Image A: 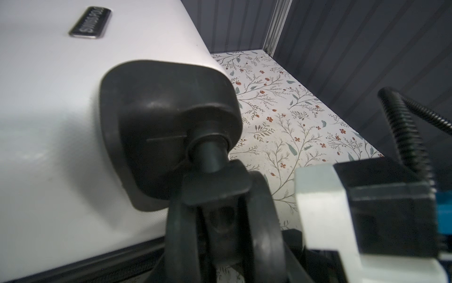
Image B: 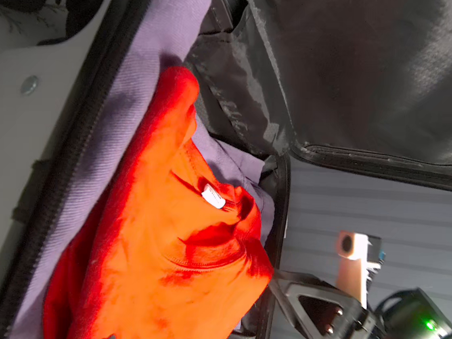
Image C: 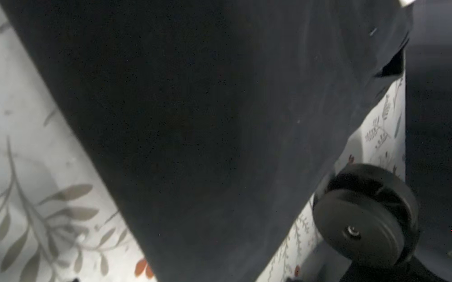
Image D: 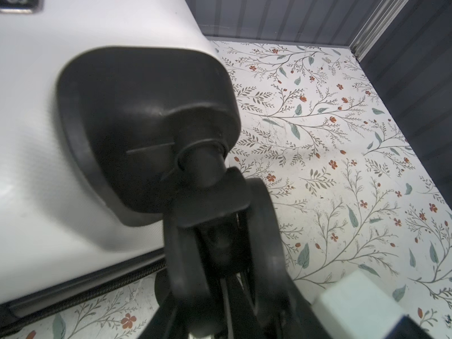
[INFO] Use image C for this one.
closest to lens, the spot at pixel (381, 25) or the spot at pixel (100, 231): the spot at pixel (100, 231)
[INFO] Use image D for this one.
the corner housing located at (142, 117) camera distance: 6.9 cm
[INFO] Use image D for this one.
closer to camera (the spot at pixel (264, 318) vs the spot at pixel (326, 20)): the spot at pixel (264, 318)
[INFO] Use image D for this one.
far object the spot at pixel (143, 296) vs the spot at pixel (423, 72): the spot at pixel (423, 72)
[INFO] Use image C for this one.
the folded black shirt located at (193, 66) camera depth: 10.1 cm
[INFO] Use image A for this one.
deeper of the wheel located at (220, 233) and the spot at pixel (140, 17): the spot at pixel (140, 17)
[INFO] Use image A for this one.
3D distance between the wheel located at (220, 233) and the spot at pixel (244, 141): 28.8 cm
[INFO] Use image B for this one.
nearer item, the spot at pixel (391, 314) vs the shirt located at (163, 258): the shirt located at (163, 258)
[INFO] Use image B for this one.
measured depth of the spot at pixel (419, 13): 18.7 cm
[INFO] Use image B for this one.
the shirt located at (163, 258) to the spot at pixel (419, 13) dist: 25.1 cm
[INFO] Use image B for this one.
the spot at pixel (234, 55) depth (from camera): 23.7 cm
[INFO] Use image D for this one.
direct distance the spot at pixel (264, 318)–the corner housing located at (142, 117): 7.8 cm
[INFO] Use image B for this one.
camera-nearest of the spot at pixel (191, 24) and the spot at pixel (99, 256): the spot at pixel (99, 256)
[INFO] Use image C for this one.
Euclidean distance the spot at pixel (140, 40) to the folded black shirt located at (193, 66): 2.1 cm
